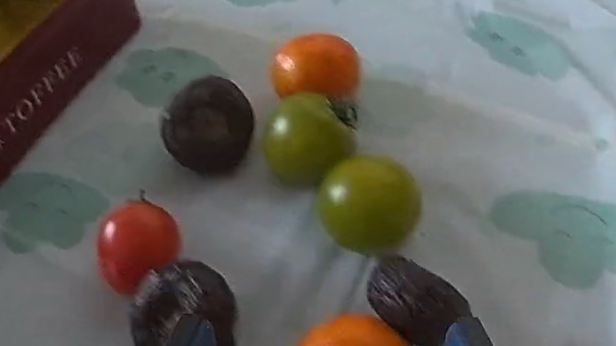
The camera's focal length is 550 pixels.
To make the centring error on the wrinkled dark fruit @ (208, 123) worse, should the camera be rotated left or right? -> right
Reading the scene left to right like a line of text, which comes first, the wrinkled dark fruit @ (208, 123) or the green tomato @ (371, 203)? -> the wrinkled dark fruit
